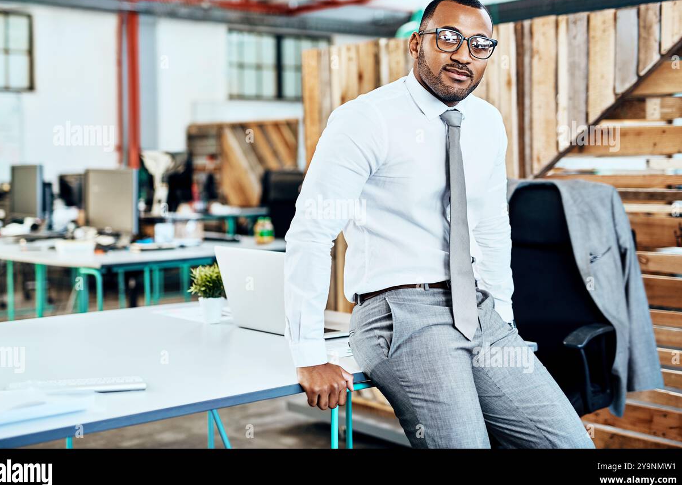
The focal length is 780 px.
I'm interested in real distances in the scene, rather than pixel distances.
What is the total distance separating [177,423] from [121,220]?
144cm

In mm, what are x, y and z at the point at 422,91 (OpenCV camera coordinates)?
(210, -389, 2008)

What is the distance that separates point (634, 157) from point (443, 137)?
73.7 inches

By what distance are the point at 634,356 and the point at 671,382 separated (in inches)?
22.1

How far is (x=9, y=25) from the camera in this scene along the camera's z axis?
34.5ft

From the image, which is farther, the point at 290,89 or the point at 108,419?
the point at 290,89

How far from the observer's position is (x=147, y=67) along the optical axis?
37.9ft

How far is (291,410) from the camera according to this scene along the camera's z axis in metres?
4.50

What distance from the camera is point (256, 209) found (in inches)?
382

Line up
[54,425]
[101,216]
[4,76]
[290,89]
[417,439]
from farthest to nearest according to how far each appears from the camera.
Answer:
[290,89] > [4,76] > [101,216] > [417,439] > [54,425]

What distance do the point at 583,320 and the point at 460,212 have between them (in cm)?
112

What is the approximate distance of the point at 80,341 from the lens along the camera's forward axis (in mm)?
2276

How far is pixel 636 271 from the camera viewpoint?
2.88m

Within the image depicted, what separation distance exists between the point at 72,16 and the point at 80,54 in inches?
20.3

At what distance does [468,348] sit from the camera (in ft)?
6.37

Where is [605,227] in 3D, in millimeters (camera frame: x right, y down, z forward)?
(952, -54, 2817)

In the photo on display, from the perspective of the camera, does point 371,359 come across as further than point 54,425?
Yes

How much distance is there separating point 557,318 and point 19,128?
31.1ft

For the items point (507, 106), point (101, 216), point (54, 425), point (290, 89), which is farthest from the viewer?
point (290, 89)

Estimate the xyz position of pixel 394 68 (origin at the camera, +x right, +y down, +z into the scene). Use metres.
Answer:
(0.29, -0.93, 4.17)

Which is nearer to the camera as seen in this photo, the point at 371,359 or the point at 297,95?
the point at 371,359

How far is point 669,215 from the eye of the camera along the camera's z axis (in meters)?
3.32

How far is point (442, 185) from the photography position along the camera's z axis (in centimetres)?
200
